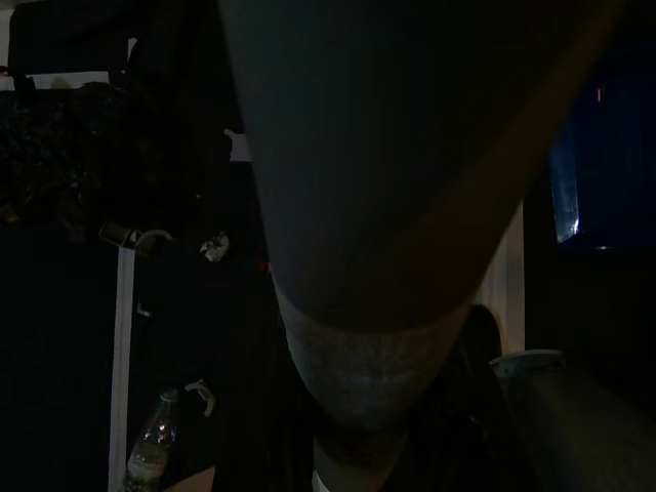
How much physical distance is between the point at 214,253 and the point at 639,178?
1.973ft

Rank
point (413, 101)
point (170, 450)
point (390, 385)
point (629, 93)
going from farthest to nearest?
1. point (170, 450)
2. point (629, 93)
3. point (390, 385)
4. point (413, 101)

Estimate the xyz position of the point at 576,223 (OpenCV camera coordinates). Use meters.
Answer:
(0.327, -0.028, 0.542)

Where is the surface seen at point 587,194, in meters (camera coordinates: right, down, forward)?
(0.346, -0.068, 0.549)

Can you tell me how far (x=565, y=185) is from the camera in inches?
21.75

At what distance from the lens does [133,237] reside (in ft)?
2.244

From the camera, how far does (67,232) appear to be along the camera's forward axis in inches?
27.30

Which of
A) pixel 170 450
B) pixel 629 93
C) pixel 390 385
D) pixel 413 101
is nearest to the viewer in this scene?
pixel 413 101

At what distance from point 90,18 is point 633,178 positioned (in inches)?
34.18

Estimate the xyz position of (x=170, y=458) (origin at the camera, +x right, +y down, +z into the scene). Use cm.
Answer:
(-25.3, 34.5, 67.0)

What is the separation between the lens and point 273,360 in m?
0.067

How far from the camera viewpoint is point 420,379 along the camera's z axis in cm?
6.3

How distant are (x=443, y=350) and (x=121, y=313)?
0.752 m

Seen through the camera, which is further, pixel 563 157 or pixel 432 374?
pixel 563 157

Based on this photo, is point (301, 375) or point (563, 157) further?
point (563, 157)

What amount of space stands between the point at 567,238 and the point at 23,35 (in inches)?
38.00

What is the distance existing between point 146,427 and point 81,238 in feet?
1.077

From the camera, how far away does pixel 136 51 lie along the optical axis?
688mm

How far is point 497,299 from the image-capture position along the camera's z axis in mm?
576

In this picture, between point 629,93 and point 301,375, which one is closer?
point 301,375

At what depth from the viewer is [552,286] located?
0.562 m

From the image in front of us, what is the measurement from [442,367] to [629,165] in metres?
0.616

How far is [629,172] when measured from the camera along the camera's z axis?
0.538 meters
